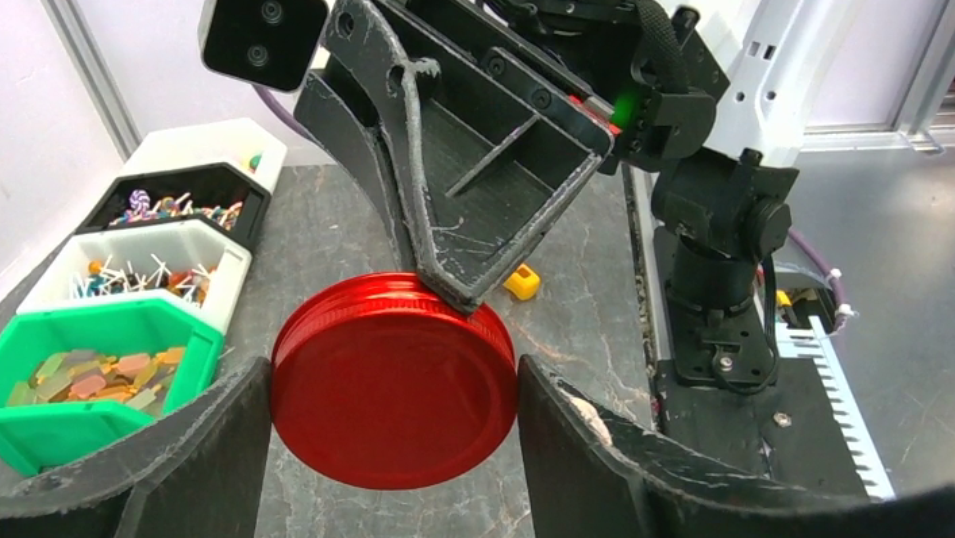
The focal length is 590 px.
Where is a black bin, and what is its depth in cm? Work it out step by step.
Location: (215, 184)
Opposite edges: (107, 193), (267, 210)
Size in pixels = sqrt((267 - 107)^2 + (210 - 193)^2) = 161 px
Physical size: about 19.4 cm
Distance = focal length * physical size / size in pixels = 590 * 19.4 / 161 = 71.1 cm
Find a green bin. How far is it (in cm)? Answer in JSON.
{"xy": [41, 437], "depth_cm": 44.7}
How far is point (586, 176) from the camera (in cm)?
17.4
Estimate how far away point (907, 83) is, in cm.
63.8
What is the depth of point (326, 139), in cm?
20.6
